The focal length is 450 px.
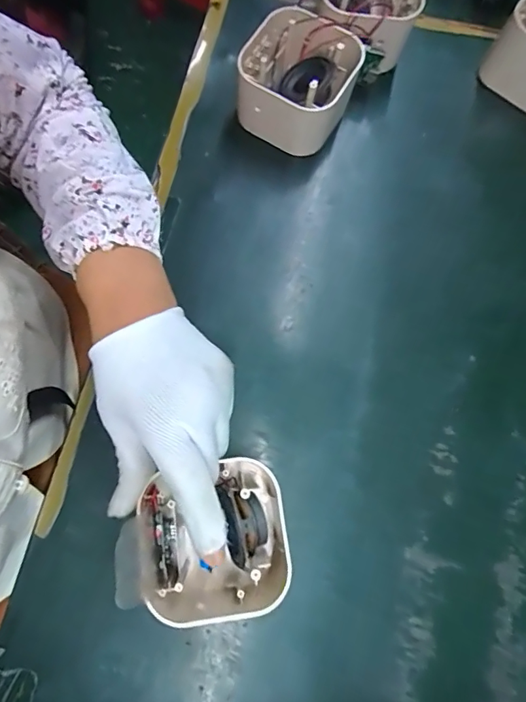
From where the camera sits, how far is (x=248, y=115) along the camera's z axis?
0.382 meters

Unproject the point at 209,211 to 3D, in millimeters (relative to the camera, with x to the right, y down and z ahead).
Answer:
(-47, -123, 384)

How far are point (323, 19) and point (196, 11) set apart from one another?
1050 millimetres

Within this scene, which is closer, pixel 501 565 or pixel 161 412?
pixel 161 412

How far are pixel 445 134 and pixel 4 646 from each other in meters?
0.540

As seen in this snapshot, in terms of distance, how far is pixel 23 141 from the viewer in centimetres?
31.4

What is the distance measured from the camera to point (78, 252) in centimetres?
29.8

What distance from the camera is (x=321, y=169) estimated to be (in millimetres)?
404

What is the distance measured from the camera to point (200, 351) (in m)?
0.286

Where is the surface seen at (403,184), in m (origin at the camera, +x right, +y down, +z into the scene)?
(0.125, -0.151, 0.404)

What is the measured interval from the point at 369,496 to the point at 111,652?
0.208 metres

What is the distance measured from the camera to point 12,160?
32.5 cm

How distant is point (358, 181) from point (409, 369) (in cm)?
17.4

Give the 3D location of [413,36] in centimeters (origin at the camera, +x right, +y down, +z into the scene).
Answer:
(15.1, -32.0, 44.8)

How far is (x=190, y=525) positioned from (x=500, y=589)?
240 mm

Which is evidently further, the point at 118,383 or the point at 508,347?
the point at 508,347

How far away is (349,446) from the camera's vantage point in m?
0.352

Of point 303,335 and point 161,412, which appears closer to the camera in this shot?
point 161,412

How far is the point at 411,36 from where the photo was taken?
0.448 metres

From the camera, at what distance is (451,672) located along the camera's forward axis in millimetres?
327

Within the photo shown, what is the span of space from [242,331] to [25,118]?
0.221m

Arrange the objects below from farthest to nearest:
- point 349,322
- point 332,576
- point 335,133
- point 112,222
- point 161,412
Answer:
point 335,133 → point 349,322 → point 332,576 → point 112,222 → point 161,412

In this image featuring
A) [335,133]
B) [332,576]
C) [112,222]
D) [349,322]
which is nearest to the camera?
[112,222]
